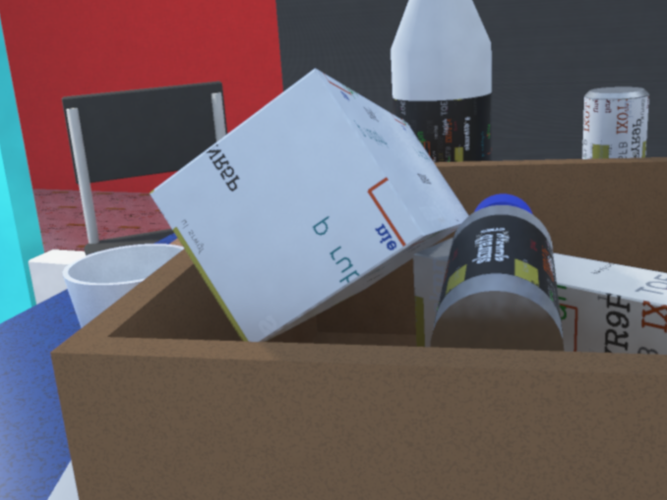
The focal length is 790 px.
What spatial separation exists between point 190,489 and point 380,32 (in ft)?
2.819

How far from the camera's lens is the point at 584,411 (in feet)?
0.735

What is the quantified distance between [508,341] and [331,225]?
72 millimetres

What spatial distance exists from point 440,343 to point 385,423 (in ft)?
0.147

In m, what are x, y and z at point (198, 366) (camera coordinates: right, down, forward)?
(-0.043, 0.037, 0.247)

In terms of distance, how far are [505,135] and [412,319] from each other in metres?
0.542

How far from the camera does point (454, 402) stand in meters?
0.232

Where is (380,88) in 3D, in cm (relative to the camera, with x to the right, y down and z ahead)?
(6.2, -21.6, 105.6)

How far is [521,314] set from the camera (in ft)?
0.862

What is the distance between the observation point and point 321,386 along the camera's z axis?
9.45 inches

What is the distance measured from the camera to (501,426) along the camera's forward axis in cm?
23.1

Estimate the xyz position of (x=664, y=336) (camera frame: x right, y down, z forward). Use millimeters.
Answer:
(135, 35, 323)

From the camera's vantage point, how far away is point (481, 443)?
23.4 cm

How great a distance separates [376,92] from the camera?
1.060 m

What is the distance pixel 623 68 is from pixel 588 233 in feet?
1.722

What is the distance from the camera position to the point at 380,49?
1.040 m

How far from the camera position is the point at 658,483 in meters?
0.226
